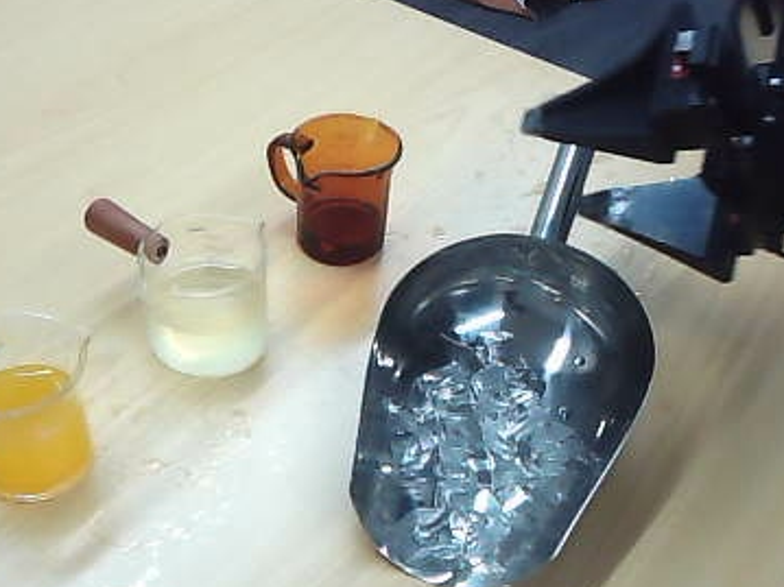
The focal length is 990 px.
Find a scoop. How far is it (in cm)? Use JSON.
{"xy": [507, 393], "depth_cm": 44.4}
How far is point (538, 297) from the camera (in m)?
0.46
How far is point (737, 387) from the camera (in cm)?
48.8
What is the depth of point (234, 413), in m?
0.47
